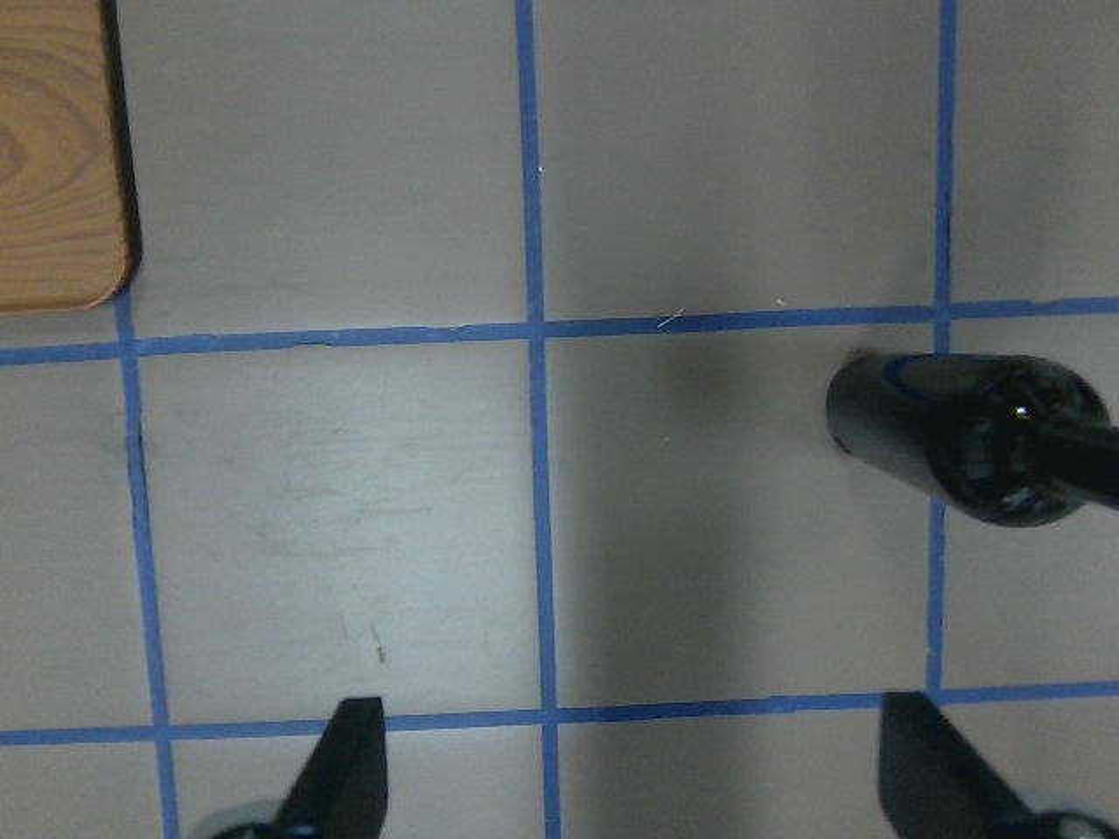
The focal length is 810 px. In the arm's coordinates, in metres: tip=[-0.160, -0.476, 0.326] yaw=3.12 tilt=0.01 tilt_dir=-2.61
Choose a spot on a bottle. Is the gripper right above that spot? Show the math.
Bottle: at (1007, 437)
Where the gripper would land: (582, 462)
Error right in the image ≈ 0.162 m
Error up in the image ≈ 0.034 m
Image right, in the arm's axes = (cos(yaw), sin(yaw)) = (cos(3.12), sin(3.12)) = (-1.000, 0.022)
Image up, in the arm's axes = (-sin(yaw), cos(yaw)) = (-0.022, -1.000)
Move = error right × image right + error up × image up = 0.162 × (-1.000, 0.022) + 0.034 × (-0.022, -1.000) = (-0.163, -0.030) m
Target = tip + move = (-0.160, -0.476) + (-0.163, -0.030) = (-0.323, -0.506) m
Length of the move = √((-0.163)² + (-0.030)²) = 0.166 m
Lined up (within 0.02 m)? 0.166 ≥ 0.02, so no
